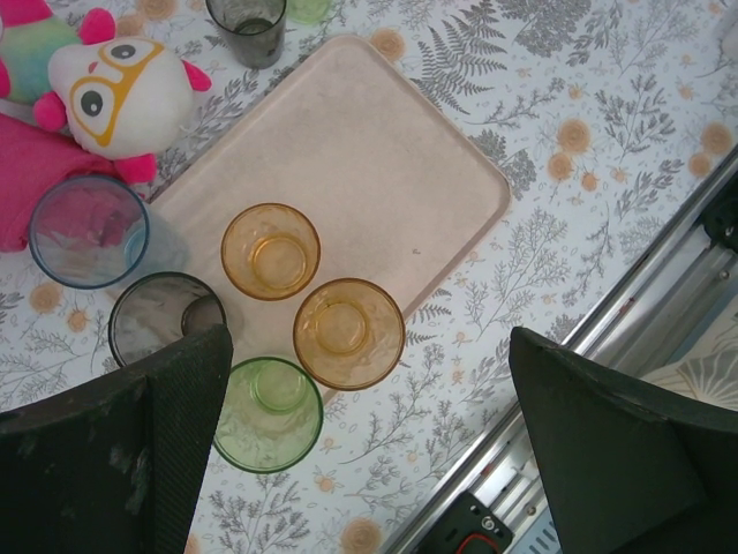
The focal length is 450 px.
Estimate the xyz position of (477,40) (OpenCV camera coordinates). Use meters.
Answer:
(0.130, -0.272, 0.515)

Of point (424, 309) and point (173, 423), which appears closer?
point (173, 423)

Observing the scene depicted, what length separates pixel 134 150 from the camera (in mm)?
415

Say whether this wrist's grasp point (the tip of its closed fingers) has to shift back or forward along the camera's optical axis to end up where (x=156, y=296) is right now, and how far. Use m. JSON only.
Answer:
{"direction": "forward", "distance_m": 0.218}

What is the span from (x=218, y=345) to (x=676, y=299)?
1.815 feet

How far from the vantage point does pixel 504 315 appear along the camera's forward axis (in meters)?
0.494

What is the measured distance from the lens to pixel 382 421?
0.473 m

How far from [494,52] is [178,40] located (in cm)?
35.1

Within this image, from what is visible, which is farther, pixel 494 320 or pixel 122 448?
pixel 494 320

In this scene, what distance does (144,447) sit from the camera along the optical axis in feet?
0.305

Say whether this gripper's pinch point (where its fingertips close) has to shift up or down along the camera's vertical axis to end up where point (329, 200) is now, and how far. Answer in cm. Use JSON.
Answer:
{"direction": "up", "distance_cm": 10.1}

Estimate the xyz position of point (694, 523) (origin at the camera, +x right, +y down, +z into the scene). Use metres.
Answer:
(0.048, 0.036, 0.065)

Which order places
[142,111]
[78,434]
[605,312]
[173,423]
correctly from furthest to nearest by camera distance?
[605,312]
[142,111]
[173,423]
[78,434]

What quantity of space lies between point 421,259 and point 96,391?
1.364 feet

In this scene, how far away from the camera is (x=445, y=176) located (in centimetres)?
49.5

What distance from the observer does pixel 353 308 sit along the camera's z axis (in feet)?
1.530

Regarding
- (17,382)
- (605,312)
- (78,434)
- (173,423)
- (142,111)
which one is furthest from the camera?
(605,312)

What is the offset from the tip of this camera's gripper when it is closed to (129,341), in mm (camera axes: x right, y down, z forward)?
(-178, 29, 189)

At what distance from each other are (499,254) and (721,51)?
0.381 meters

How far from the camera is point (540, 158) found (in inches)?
20.12

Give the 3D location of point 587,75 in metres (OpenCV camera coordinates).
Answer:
(0.261, -0.237, 0.525)

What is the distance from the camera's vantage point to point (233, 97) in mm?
482

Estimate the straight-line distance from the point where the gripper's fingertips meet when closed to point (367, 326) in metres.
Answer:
0.311

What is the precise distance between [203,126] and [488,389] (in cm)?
41.4

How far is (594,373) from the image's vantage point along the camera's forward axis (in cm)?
9.9

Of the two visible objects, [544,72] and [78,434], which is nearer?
[78,434]

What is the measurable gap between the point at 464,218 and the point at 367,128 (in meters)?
0.144
